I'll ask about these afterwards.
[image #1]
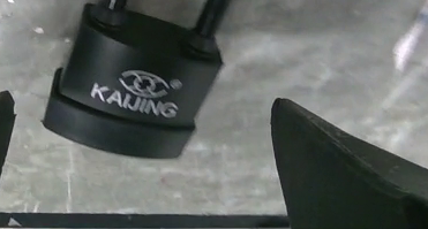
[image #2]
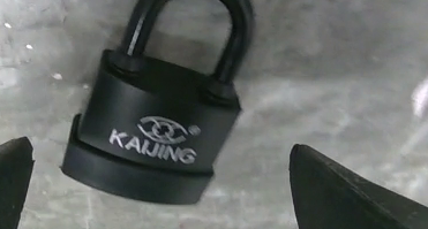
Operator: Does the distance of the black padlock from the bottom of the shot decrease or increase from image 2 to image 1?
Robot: increase
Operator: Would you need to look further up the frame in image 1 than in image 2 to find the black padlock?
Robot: yes
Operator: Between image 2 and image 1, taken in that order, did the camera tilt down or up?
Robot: down
